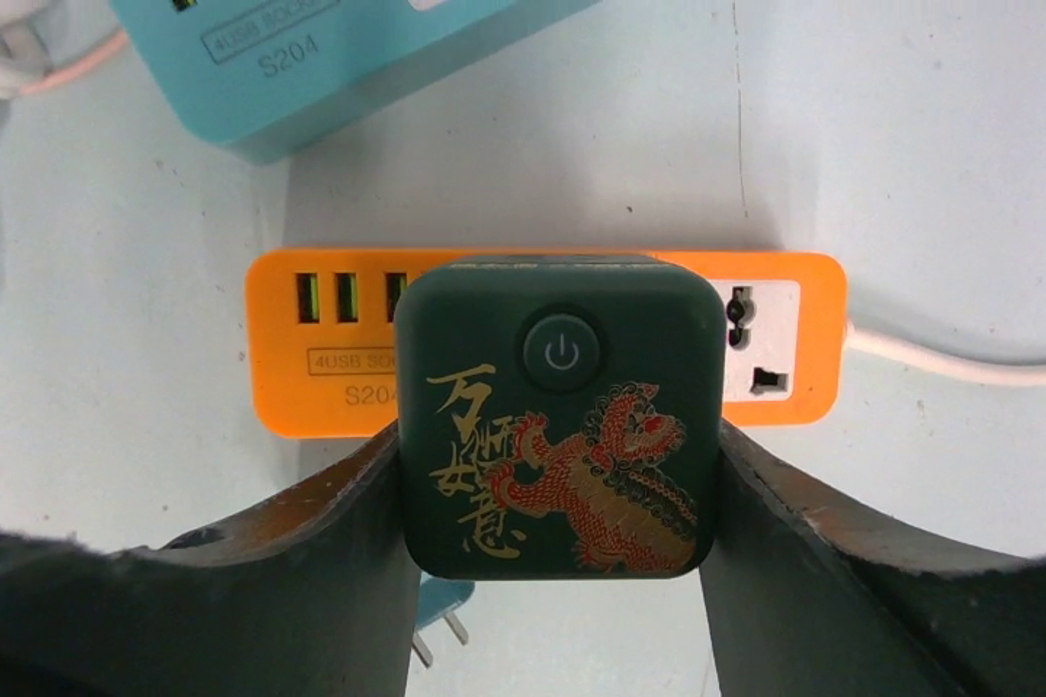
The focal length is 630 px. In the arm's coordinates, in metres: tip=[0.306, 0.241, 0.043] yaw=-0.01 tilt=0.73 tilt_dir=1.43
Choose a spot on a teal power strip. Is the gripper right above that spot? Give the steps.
Teal power strip: pixel (272, 68)
Going straight down, the gripper lands at: (546, 390)
Error right in the image: about -0.062 m
Error up in the image: about 0.079 m
Image right, in the arm's axes = (cos(yaw), sin(yaw)) = (cos(-0.01), sin(-0.01)) = (1.000, -0.010)
Image up, in the arm's axes = (-sin(yaw), cos(yaw)) = (0.010, 1.000)
Move = error right * image right + error up * image up = -0.062 * (1.000, -0.010) + 0.079 * (0.010, 1.000) = (-0.061, 0.080) m
Goal = tip + move = (0.306, 0.241) + (-0.061, 0.080) = (0.245, 0.321) m
Length of the move = sqrt((-0.061)^2 + 0.080^2) = 0.101 m
Lined up (within 0.02 m)? 0.101 >= 0.02, so no
